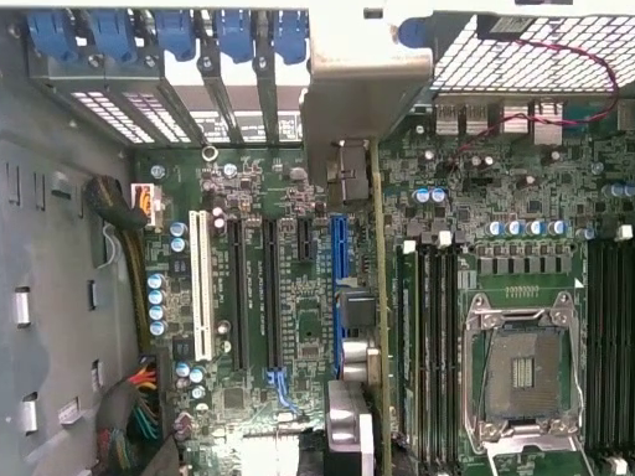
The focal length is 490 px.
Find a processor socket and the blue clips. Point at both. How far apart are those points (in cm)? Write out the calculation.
Processor socket: at (525, 374), depth ≈ 31.0 cm
Blue clips: at (180, 32), depth ≈ 16.6 cm
Gap in the image plane ≈ 22.5 cm
Depth gap = 31.0 - 16.6 = 14.4 cm
Total distance = √(gap in the image plane² + depth gap²) = √(22.5² + 14.4²) = 26.7 cm
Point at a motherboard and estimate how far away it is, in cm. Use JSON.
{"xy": [254, 305], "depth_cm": 29.4}
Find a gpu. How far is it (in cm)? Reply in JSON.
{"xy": [352, 423], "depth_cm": 12.5}
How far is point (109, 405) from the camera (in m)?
0.230
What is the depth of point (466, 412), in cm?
30.8
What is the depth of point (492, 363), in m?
0.307
